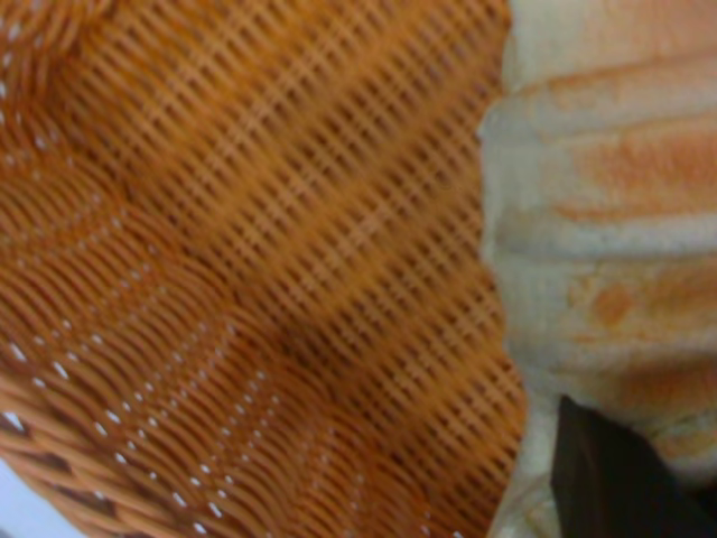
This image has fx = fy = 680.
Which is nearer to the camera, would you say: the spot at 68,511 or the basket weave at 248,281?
the spot at 68,511
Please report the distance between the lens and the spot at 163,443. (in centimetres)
roughly 17.1 centimeters
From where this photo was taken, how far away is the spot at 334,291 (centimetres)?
roughly 22.6 centimeters
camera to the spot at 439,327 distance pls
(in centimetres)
roughly 22.9 centimeters
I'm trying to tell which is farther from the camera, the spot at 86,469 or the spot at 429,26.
the spot at 429,26
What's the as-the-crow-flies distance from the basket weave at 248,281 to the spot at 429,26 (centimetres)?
roughly 10.0 centimeters
